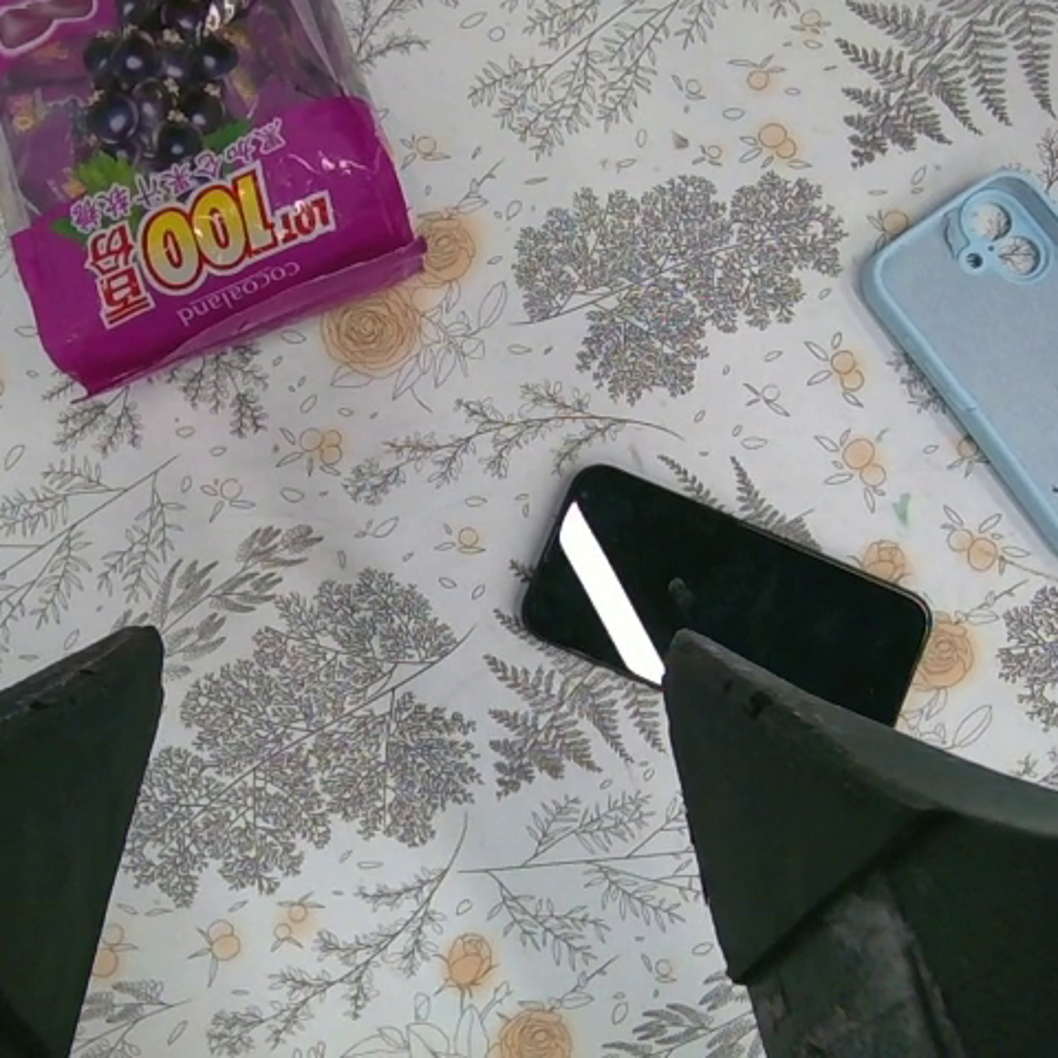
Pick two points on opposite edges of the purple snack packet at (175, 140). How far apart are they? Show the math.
Real size ≈ 12.2 cm
Edge pixels: (6, 201), (359, 75)
Size in the image = √((359 − 6)² + (201 − 75)²) = 375 px
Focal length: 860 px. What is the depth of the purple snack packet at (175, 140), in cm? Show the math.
Depth = focal length × real size / size in the image = 860 × 12.2 / 375 = 28.0 cm
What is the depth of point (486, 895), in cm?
32.5
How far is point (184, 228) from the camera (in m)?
0.27
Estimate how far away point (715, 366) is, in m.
0.34
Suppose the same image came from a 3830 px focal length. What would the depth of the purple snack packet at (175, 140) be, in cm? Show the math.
Depth = focal length × real size / size in the image = 3830 × 12.2 / 375 = 124.6 cm
